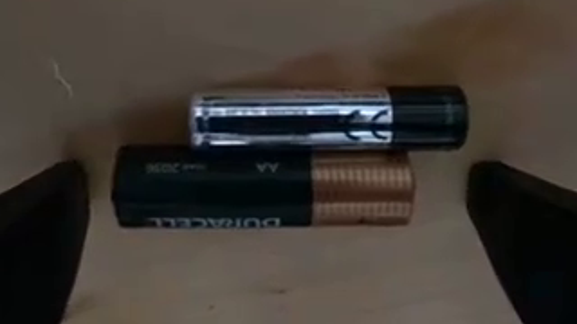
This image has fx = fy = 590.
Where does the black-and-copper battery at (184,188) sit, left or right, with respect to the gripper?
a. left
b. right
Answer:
a. left
